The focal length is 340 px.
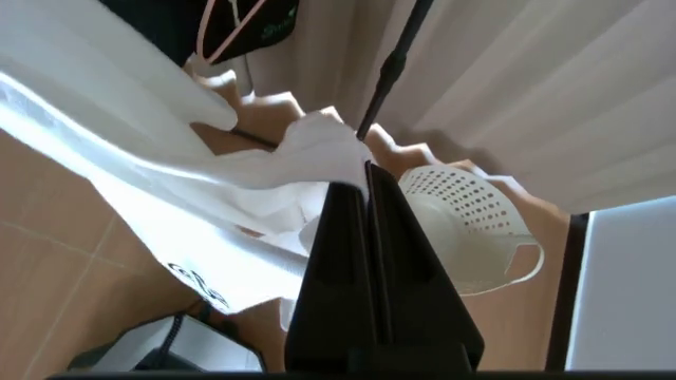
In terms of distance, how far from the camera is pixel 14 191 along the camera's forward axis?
3.778 feet

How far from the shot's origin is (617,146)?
2.976 feet

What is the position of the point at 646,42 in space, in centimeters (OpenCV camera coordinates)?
(58.1, -27.9, 63.1)

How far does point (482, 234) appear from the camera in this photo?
117.8 centimetres

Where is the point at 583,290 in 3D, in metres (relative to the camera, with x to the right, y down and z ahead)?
(0.870, 0.358, 1.189)

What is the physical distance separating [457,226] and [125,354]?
111.9 centimetres

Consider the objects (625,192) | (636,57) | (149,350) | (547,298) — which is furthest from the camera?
(547,298)

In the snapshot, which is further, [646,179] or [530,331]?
[530,331]

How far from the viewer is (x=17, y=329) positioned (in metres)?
1.05

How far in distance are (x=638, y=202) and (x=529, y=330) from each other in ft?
1.90

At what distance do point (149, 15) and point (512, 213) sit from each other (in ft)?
3.40

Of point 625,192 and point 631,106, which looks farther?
point 625,192

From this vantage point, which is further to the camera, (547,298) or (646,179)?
(547,298)

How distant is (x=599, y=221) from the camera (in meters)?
1.21

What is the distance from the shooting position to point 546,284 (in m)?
1.31

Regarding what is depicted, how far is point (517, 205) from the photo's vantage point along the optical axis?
1.36 meters

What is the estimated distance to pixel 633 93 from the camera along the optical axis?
74.1 centimetres

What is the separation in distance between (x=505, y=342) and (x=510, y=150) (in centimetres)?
69.7

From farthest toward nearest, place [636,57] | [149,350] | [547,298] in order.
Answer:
1. [547,298]
2. [149,350]
3. [636,57]

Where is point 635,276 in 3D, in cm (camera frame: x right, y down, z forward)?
(90.2, 26.1, 101.7)

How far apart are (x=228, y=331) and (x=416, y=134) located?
3.137ft

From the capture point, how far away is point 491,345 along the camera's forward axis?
122.6cm

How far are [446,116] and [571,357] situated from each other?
0.95 metres
